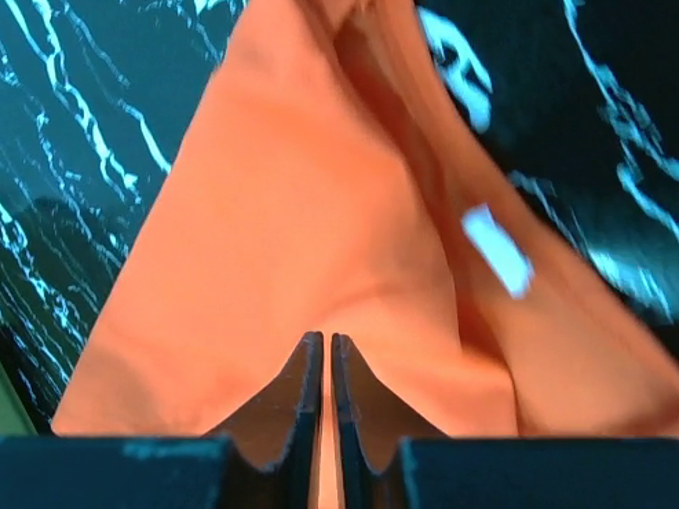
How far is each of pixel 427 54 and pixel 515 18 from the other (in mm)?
25

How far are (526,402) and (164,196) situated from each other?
0.178 metres

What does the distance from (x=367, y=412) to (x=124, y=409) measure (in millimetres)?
385

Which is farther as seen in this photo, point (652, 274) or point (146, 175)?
point (146, 175)

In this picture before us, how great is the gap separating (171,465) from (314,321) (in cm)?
18.9

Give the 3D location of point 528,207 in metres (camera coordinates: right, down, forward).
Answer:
(0.053, -0.013, 0.153)

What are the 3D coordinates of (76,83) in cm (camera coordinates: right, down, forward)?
(-13.4, -8.7, 27.4)

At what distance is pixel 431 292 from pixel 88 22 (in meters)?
0.200

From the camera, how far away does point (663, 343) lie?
146mm

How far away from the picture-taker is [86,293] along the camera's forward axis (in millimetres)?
387

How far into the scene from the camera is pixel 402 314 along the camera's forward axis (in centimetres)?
17.8

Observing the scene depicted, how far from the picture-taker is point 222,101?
0.618ft

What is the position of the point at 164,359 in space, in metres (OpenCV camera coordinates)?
(-0.108, 0.065, 0.330)

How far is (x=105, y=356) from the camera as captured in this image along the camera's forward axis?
38.8 cm

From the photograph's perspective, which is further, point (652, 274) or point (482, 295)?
point (482, 295)

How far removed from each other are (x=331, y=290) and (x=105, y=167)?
0.537ft

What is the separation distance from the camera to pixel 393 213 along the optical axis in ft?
0.551

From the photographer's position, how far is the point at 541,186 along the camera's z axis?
0.490 feet

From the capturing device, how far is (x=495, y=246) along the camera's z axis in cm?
15.3

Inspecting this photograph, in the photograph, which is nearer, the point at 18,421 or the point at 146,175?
the point at 146,175

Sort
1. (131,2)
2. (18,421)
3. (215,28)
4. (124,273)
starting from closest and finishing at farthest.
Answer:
(215,28) → (131,2) → (124,273) → (18,421)

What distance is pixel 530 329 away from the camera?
16.3 cm

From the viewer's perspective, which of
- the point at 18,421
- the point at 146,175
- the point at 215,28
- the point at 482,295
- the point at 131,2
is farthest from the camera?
the point at 18,421
